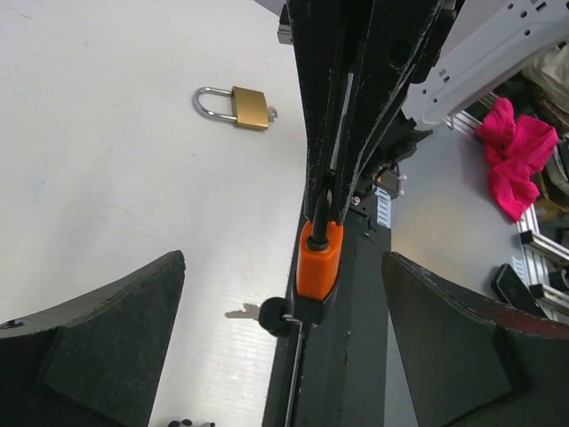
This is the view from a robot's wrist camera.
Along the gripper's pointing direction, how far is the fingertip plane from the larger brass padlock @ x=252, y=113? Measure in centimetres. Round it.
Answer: Only counting the approach direction, the larger brass padlock @ x=252, y=113 is forward of the fingertip plane by 37 centimetres.
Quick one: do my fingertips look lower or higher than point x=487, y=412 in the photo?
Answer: In the photo, the fingertips appear higher than point x=487, y=412.
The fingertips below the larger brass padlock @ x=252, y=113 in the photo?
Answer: Yes.
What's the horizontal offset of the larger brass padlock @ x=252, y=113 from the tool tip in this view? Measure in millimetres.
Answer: To line the gripper up with the larger brass padlock @ x=252, y=113, it needs to move 50 millimetres left.
